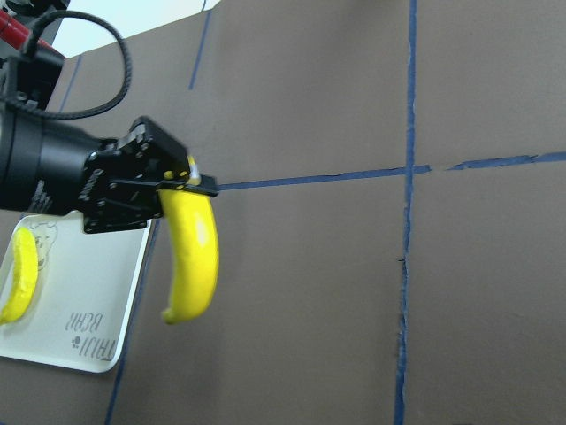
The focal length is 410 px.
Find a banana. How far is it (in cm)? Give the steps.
Location: (24, 248)
Edges: (14, 320), (29, 230)
Size in pixels = √((29 - 14)² + (320 - 230)²) = 91 px
Real size ≈ 15.5 cm
Depth = focal length × real size / size in pixels = 410 × 15.5 / 91 = 69.8 cm
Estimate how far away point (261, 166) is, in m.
0.579
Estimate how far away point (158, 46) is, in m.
0.765
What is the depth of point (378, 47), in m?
0.556
